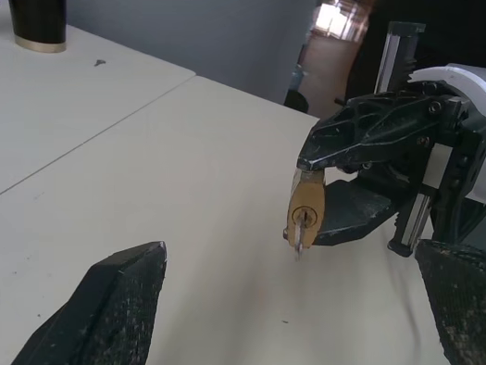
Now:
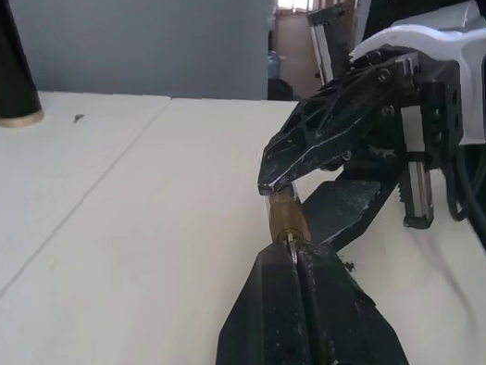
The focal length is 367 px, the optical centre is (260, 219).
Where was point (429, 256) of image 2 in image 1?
[396, 285]
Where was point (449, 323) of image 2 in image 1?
[398, 349]
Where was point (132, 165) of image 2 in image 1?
[141, 122]
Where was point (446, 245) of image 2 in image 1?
[414, 280]
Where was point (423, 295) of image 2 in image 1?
[381, 318]
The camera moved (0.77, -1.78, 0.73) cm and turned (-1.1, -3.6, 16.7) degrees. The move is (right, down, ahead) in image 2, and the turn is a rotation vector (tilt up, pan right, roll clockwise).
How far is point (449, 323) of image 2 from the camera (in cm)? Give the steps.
Match in image 1: (398, 349)
Lens distortion: small
Without the rotation = (398, 349) rotated by (1.1, 3.6, -16.7) degrees = (456, 295)
Shift in y = 295 − 323 = -28 px
Pixels from centre = 295 − 219 = 76 px
Depth = (focal length × move down − pixels from centre × move ahead) / shift = (367 × (-1.78) − 76 × 0.73) / (-28) = (-653.26 − 55.48) / (-28) = -708.74 / (-28) = 25.3 cm
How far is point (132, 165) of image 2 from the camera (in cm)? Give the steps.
Match in image 1: (141, 122)
Lens distortion: small
Without the rotation = (141, 122) rotated by (1.1, 3.6, -16.7) degrees = (142, 151)
Shift in y = 151 − 165 = -14 px
Pixels from centre = 151 − 219 = -68 px
Depth = (focal length × move down − pixels from centre × move ahead) / shift = (367 × (-1.78) − (-68) × 0.73) / (-14) = (-653.26 − (-49.64)) / (-14) = -603.62 / (-14) = 43.1 cm
